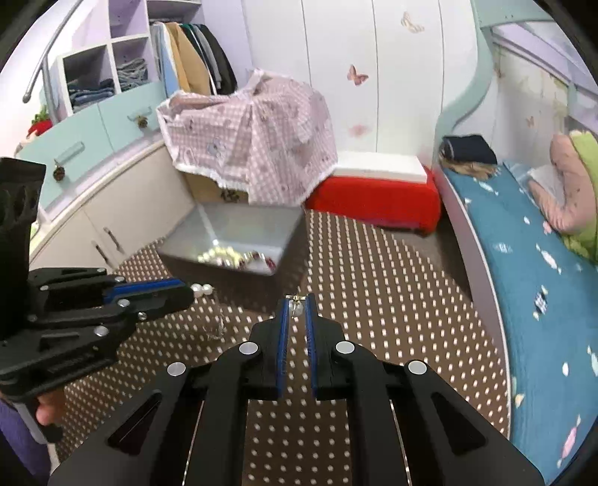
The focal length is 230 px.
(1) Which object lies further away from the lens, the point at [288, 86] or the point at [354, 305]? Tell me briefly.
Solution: I'd go with the point at [288, 86].
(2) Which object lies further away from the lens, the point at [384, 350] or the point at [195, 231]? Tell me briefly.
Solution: I'd go with the point at [195, 231].
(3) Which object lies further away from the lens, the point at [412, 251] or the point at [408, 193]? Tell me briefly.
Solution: I'd go with the point at [408, 193].
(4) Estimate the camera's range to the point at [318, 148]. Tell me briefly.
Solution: Looks like 1.125 meters.
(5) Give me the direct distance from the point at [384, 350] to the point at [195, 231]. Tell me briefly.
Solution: They're about 0.255 meters apart.
